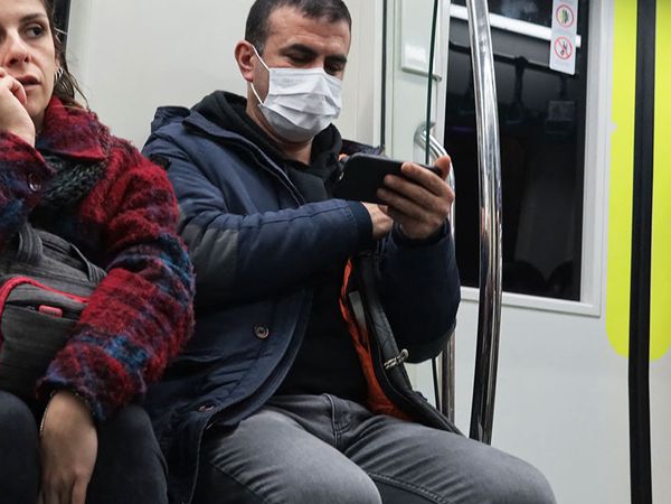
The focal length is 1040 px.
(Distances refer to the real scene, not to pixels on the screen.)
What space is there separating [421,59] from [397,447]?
3.06 feet

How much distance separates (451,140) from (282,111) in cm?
121

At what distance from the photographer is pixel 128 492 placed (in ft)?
4.70

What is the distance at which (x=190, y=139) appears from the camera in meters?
2.15

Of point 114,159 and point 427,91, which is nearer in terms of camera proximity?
point 114,159

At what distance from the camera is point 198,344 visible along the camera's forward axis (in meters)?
1.91

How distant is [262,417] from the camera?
1814mm

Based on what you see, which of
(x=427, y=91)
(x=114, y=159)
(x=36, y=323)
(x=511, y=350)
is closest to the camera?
(x=36, y=323)

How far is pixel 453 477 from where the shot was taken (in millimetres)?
1788

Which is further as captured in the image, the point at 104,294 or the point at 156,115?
the point at 156,115

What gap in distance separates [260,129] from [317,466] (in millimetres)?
860

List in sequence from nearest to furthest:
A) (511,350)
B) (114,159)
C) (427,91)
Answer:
1. (114,159)
2. (427,91)
3. (511,350)

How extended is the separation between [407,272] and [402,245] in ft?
0.18

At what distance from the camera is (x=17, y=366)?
4.76 feet

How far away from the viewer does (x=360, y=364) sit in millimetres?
2066

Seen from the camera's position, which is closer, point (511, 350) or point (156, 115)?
point (156, 115)

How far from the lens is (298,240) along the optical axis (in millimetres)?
1904

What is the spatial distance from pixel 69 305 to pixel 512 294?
2050 mm

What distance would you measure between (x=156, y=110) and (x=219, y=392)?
93 centimetres

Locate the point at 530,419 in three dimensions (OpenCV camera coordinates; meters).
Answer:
(0.59, 0.50, 3.19)

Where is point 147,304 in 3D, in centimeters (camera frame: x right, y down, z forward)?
(-28, 8, 155)

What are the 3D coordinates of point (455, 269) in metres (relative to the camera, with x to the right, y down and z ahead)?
(0.24, 0.03, 2.08)

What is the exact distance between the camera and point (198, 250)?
188cm
